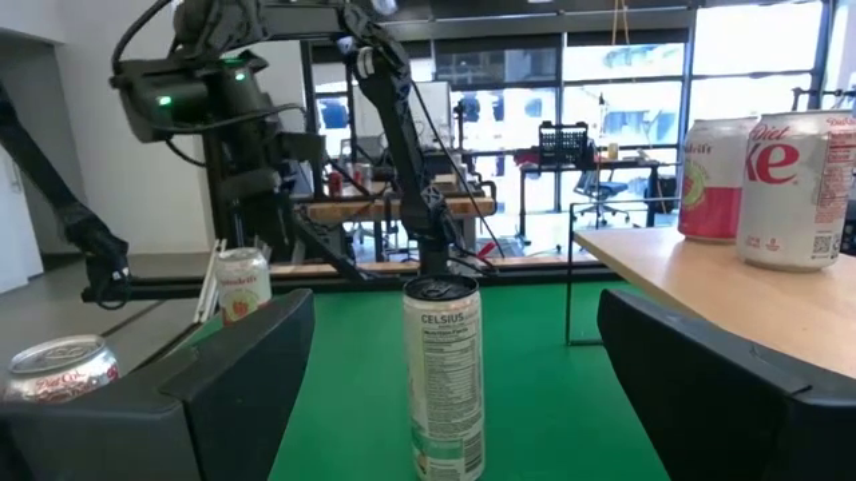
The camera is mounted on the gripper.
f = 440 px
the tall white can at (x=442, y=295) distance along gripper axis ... 150 millimetres
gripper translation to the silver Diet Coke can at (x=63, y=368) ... left by 268 millimetres, down by 138 millimetres and forward by 158 millimetres
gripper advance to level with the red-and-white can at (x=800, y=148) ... 230 millimetres
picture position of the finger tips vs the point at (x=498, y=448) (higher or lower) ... higher
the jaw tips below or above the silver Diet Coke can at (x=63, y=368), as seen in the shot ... above
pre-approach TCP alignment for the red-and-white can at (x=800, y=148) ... right by 269 millimetres and up by 6 millimetres
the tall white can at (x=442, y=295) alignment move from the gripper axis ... left by 1 millimetre and down by 74 millimetres
